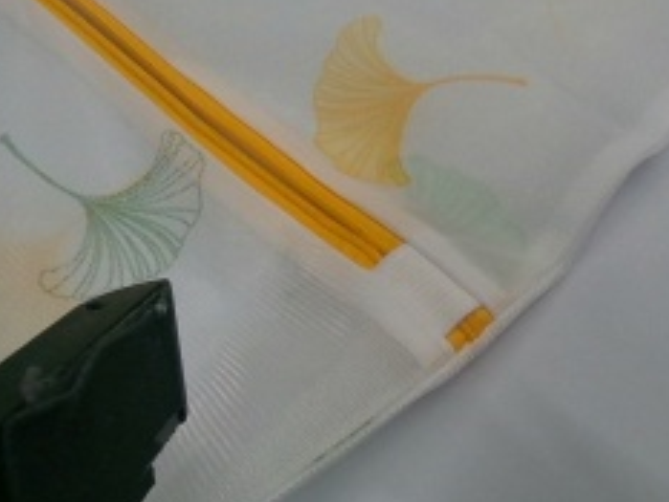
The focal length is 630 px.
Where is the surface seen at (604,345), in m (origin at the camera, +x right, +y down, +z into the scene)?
(0.067, 0.023, 0.146)

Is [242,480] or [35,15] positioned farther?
[35,15]

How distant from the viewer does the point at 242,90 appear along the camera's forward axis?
0.20 meters

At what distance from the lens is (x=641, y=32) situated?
0.20 metres

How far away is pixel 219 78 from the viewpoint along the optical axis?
0.21 m

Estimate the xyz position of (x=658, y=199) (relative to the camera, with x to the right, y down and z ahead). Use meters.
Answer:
(0.091, -0.015, 0.164)

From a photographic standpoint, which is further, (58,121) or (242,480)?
(58,121)

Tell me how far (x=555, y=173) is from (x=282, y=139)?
81 mm

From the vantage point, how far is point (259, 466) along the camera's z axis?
5.67 inches

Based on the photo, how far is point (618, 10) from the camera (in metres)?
0.20

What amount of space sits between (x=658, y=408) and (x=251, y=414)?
96 mm

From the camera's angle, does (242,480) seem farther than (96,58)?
No

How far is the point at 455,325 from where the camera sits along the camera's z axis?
0.504 ft

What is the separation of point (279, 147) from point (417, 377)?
8.2 centimetres

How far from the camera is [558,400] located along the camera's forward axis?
141 mm

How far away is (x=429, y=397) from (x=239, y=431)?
0.147ft

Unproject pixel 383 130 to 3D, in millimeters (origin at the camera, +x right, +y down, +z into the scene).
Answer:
(15, -36, 188)

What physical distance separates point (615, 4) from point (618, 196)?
0.08 meters

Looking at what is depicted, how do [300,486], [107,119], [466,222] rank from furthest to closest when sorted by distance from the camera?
[107,119]
[466,222]
[300,486]

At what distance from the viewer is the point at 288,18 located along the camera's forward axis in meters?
0.22

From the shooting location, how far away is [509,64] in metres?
0.20

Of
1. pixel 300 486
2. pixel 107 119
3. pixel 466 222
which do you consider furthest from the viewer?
pixel 107 119

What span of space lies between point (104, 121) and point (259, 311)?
0.09m
